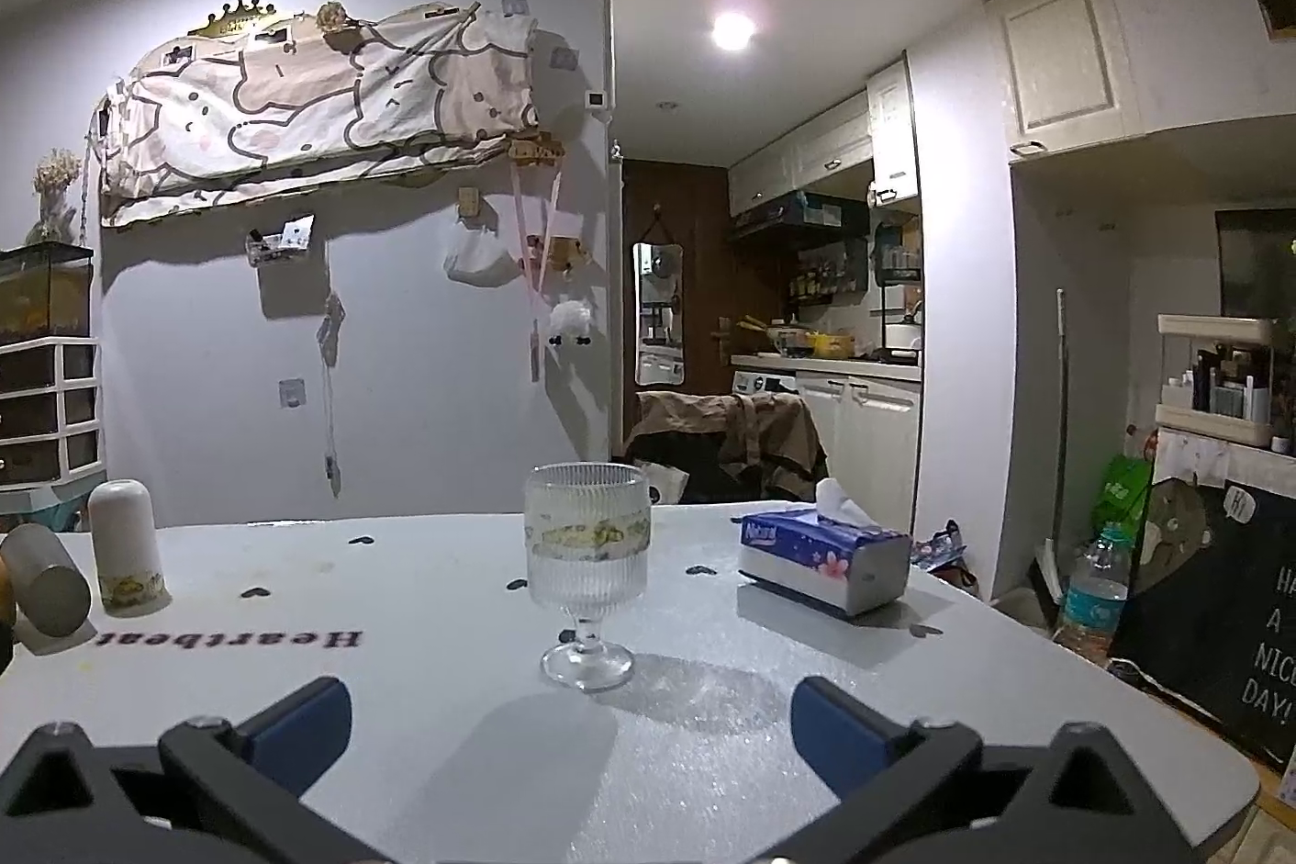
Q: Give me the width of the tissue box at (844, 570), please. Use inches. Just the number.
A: 2.5
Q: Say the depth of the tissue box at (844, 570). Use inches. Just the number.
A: 18.6
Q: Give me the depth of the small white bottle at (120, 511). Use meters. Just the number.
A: 0.499
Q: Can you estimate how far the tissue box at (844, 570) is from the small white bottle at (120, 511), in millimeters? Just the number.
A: 596
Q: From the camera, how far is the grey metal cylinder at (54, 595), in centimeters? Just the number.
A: 42.1
